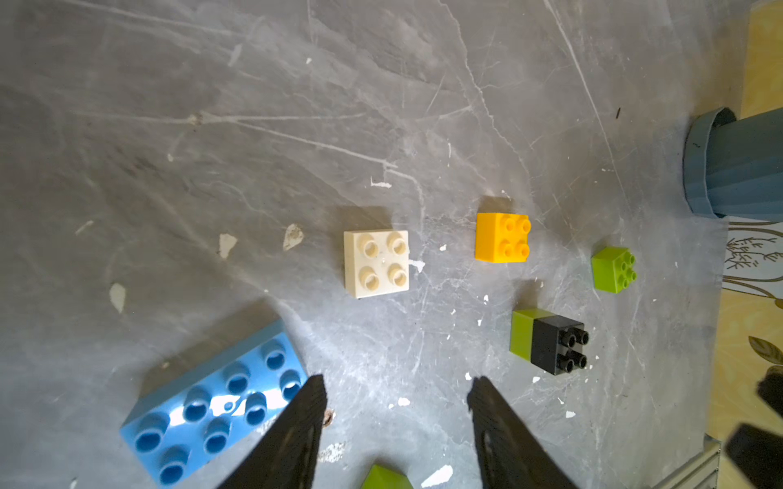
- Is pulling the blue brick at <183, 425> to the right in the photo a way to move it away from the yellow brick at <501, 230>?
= no
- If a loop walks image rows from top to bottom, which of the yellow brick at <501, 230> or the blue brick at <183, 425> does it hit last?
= the blue brick
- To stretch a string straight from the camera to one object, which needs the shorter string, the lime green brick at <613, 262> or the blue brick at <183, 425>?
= the blue brick
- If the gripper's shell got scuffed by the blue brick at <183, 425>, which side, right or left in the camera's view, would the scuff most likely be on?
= left
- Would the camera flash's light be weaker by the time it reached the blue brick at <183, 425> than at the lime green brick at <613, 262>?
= no
